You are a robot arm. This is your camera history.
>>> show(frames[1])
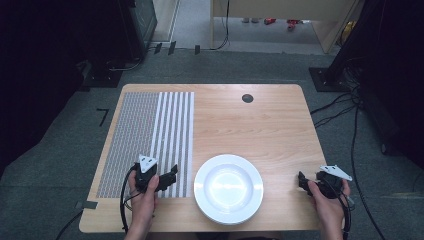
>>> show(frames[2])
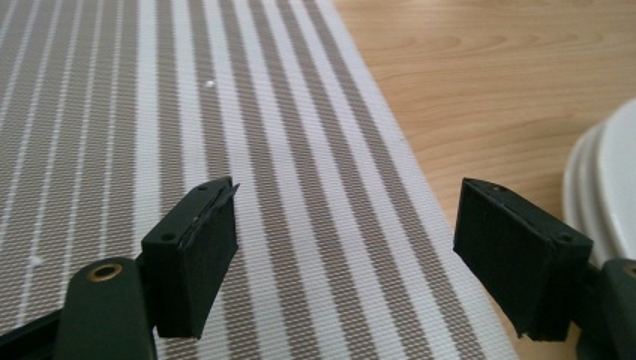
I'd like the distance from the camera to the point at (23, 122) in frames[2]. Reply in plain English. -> Estimated at 16.5 cm.
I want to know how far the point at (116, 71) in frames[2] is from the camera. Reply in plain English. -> The depth is 19.4 cm.
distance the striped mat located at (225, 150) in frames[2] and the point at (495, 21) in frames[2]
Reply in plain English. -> roughly 28.6 cm
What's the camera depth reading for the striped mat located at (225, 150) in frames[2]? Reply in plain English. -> The camera is 17.4 cm from the striped mat located at (225, 150) in frames[2].
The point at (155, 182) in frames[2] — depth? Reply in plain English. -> It's about 15.8 cm away.
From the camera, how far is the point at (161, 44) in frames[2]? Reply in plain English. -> 21.3 cm from the camera.
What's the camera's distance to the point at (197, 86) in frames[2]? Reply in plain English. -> Approximately 19.7 cm.
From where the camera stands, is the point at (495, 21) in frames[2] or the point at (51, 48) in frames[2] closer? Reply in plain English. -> The point at (51, 48) in frames[2] is nearer the lens.
